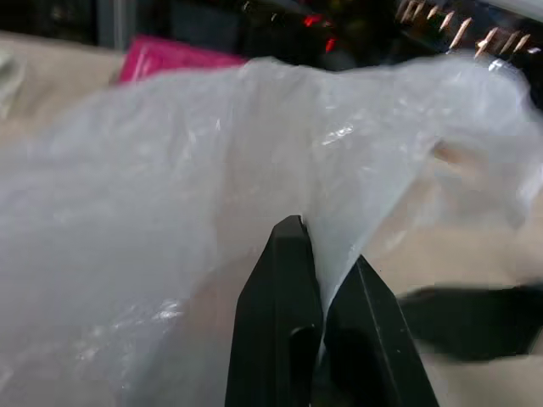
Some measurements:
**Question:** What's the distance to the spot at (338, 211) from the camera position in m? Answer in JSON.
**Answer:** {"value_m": 0.076}

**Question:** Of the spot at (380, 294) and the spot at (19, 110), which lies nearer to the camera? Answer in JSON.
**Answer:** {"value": "spot at (380, 294)"}

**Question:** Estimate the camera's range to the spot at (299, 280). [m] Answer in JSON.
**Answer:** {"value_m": 0.063}

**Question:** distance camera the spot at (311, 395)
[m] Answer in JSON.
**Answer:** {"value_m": 0.062}

